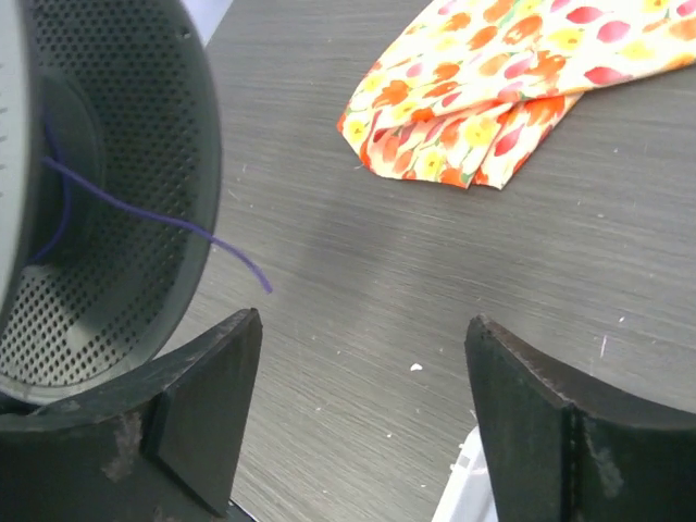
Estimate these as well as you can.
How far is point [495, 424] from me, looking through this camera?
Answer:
approximately 11.5 cm
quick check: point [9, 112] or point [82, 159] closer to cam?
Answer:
point [9, 112]
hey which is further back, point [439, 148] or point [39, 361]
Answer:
point [439, 148]
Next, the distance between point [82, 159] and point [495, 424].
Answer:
approximately 17.4 cm
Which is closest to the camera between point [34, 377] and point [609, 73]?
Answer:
point [34, 377]
